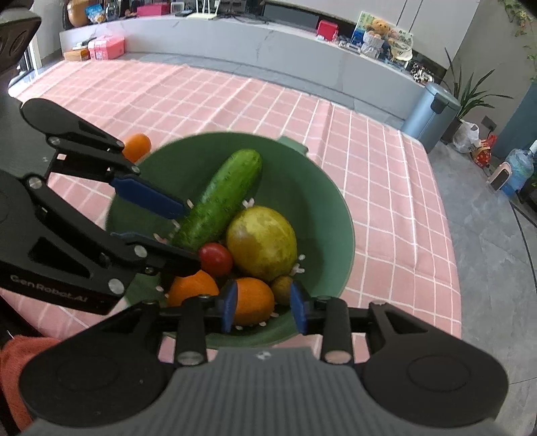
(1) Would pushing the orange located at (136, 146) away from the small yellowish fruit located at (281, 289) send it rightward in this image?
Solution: no
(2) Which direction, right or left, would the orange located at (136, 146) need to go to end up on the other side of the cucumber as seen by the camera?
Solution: right
